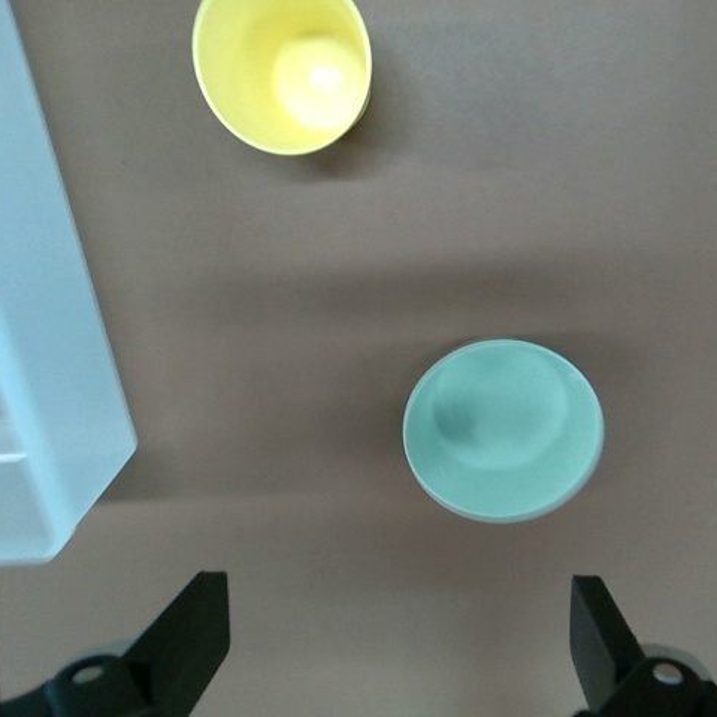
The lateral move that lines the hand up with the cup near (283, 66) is 74 mm to the left.
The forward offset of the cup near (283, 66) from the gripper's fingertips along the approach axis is 165 mm.
